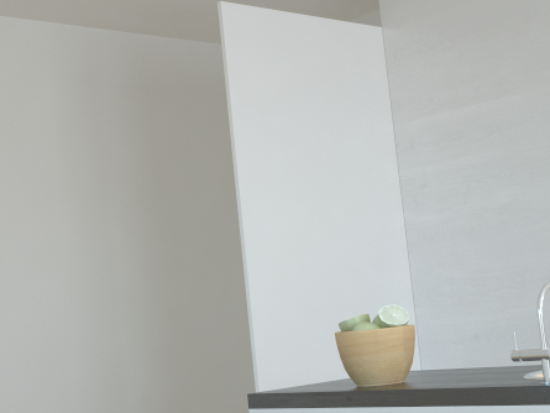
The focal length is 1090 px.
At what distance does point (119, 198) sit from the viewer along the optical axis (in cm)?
548

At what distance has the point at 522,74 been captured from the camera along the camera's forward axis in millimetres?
4420

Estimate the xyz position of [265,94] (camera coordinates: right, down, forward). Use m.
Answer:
(-0.04, -0.45, 4.38)

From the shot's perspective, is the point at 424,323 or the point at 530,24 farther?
the point at 424,323

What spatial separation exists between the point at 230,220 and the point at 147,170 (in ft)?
1.97

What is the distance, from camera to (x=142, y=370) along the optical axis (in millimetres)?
5427

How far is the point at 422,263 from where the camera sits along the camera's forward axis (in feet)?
15.7

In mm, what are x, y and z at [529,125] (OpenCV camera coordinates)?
(1011, -322, 4397)

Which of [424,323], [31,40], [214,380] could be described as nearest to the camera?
[424,323]

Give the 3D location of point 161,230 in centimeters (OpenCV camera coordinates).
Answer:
(-59, 12, 564)

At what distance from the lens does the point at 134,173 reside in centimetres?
557

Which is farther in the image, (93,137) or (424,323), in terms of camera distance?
(93,137)

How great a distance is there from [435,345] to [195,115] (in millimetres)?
1957

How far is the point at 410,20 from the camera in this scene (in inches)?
190

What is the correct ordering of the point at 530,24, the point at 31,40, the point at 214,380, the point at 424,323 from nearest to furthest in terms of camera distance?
the point at 530,24
the point at 424,323
the point at 31,40
the point at 214,380

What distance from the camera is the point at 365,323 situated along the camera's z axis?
2.78 meters

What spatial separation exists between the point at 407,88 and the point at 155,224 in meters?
1.55

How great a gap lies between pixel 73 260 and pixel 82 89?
86 cm

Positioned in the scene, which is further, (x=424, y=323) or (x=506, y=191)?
(x=424, y=323)

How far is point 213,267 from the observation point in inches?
230

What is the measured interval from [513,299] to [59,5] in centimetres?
246

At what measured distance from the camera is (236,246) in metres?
5.98

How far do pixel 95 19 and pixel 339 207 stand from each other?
168 cm
